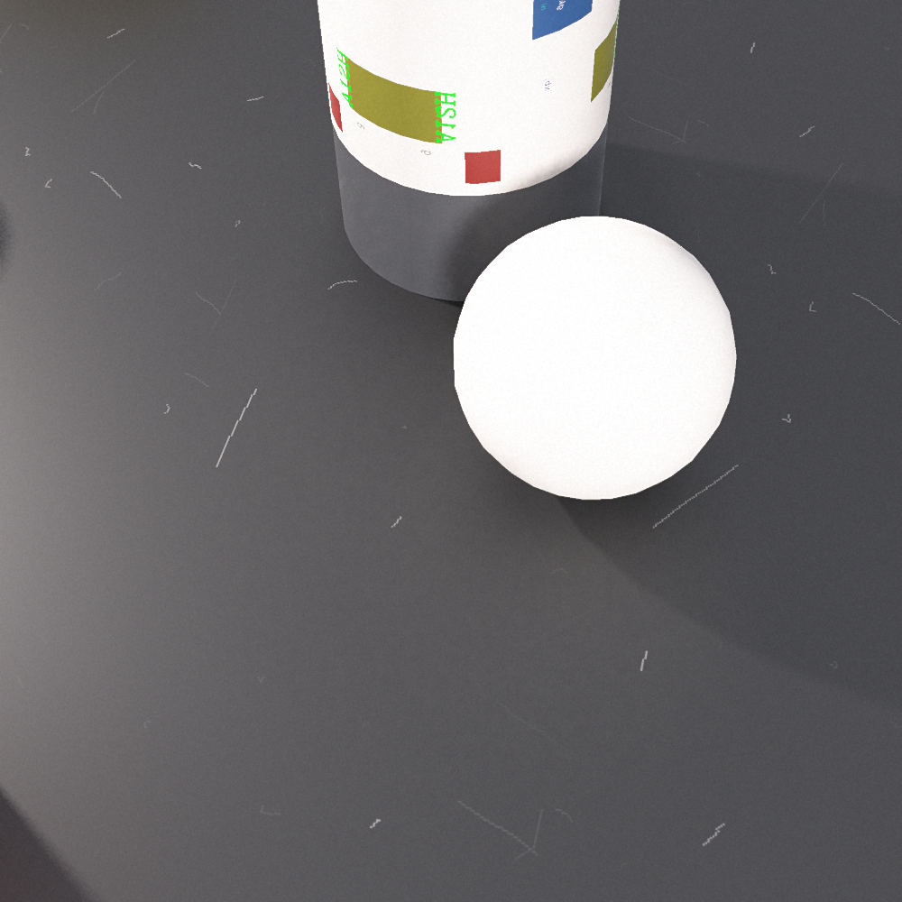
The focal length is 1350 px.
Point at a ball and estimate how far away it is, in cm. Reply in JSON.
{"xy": [594, 357], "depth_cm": 28.9}
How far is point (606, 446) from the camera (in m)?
0.297
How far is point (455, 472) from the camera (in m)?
0.345
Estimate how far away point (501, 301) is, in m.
0.300
